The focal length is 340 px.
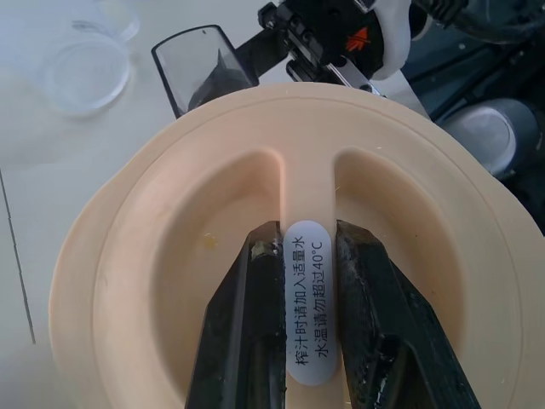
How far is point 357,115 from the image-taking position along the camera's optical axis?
0.111 meters

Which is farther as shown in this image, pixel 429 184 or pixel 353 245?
pixel 429 184

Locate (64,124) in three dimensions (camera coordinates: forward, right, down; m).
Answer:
(0.306, -0.189, -0.074)

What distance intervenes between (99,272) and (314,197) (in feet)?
0.213

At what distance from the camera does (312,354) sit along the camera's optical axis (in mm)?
79

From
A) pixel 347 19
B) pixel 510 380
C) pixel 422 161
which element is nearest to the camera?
pixel 510 380

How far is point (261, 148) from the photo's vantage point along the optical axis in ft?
0.349

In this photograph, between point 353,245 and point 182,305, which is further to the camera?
point 182,305

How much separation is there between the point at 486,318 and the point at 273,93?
0.092 metres

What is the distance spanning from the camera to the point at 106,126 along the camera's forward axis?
1.007 ft

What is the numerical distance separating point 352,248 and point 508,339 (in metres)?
0.052

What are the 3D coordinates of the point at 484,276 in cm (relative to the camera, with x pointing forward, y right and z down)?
(9.4, 6.0, 2.0)

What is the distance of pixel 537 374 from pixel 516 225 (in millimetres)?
40

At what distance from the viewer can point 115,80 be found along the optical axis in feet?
1.046

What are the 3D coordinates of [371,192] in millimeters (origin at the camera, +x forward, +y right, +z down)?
(116, 35, -4)

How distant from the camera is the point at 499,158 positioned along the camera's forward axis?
0.388 m

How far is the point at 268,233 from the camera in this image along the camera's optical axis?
0.087 metres

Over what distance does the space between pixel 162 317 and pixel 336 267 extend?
0.050 metres

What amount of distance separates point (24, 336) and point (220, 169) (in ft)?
0.847

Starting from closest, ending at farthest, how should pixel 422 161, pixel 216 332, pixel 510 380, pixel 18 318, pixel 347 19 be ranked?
pixel 216 332 → pixel 510 380 → pixel 422 161 → pixel 347 19 → pixel 18 318

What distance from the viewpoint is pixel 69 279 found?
0.095m

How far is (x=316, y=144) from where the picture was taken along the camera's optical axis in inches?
4.20

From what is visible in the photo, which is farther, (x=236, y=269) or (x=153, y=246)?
(x=153, y=246)
